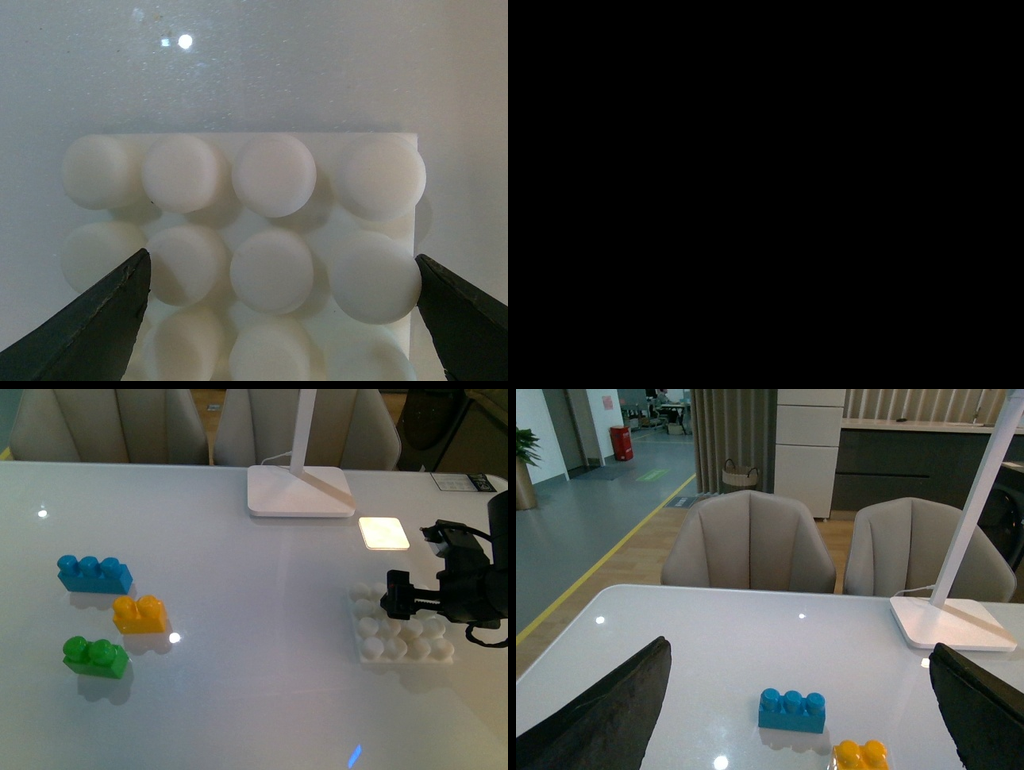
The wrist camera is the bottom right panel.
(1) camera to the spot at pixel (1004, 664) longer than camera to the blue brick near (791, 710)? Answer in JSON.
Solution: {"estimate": true}
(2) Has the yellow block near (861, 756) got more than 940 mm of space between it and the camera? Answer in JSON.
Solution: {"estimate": false}
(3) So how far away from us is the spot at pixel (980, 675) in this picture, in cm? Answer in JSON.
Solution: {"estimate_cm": 8}
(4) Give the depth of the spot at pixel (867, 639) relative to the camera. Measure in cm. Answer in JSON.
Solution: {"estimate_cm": 67}
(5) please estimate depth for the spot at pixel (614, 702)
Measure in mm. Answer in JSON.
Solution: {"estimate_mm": 70}
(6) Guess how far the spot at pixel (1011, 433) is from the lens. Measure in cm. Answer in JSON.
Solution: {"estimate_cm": 53}
